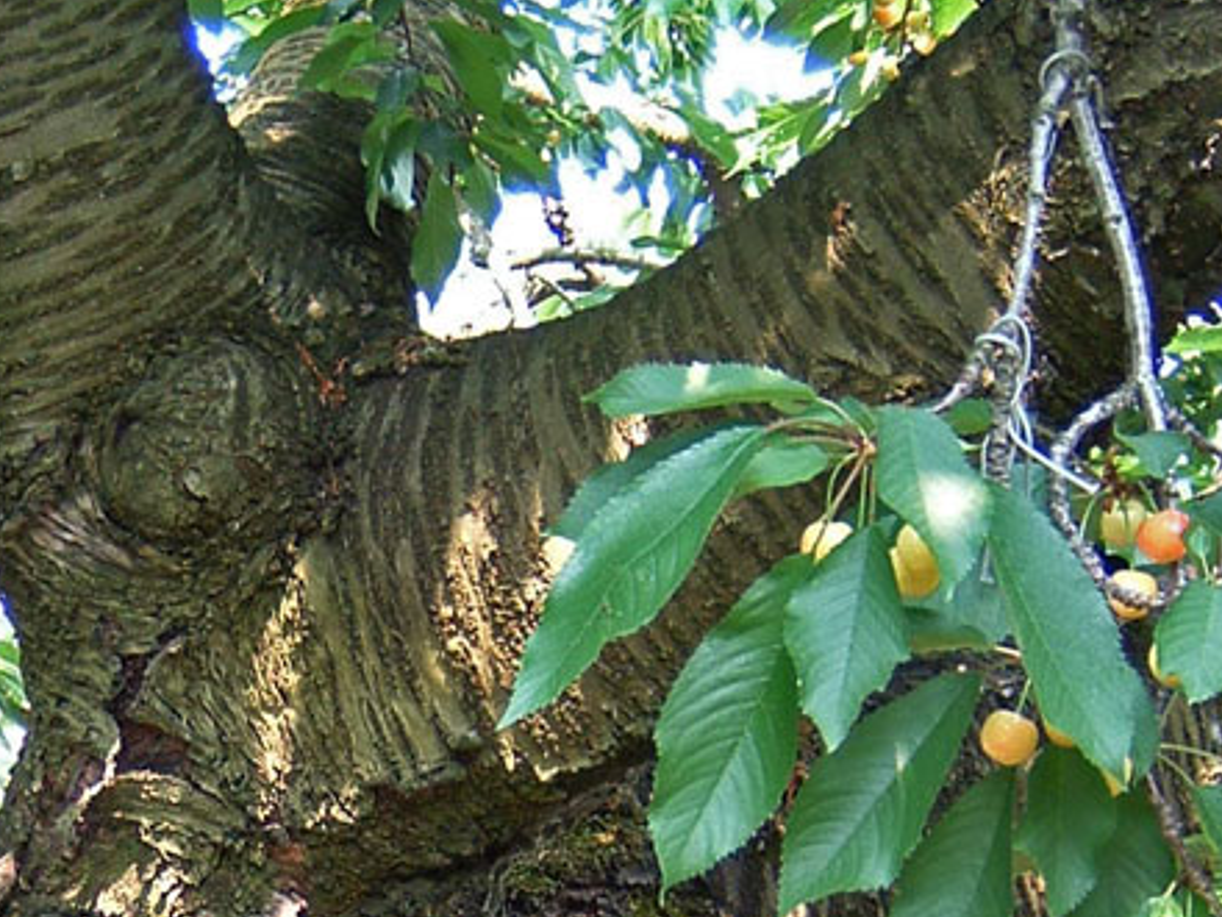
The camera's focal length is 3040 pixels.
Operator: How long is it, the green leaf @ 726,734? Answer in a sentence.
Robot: Lengthwise, the green leaf @ 726,734 comes in at around 0.12 m.
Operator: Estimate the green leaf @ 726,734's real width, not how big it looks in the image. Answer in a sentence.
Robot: The physical width of the green leaf @ 726,734 comes out to 0.05 m.
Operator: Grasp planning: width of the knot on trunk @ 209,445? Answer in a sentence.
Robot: To grasp the knot on trunk @ 209,445, the gripper must open about 0.12 m.
